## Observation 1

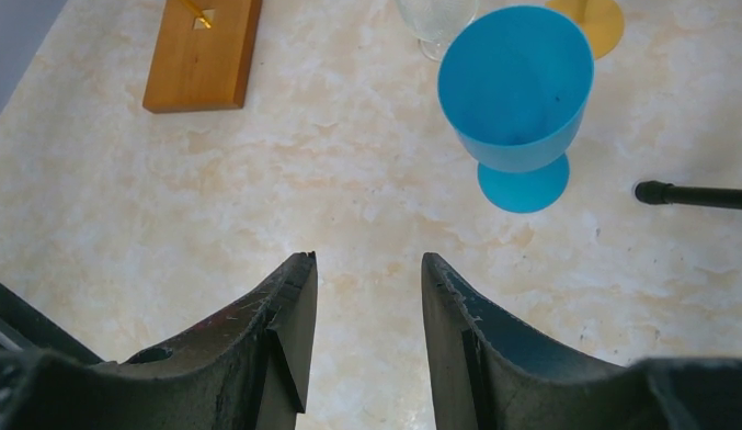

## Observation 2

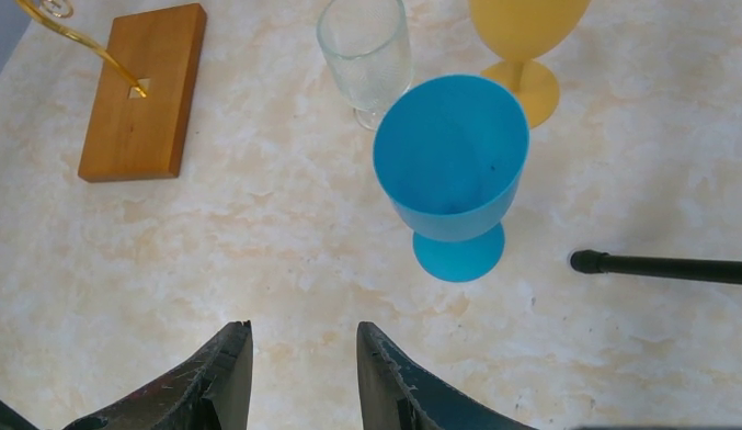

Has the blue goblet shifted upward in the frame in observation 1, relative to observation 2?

yes

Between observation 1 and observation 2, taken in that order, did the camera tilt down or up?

up

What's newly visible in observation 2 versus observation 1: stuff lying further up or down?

up

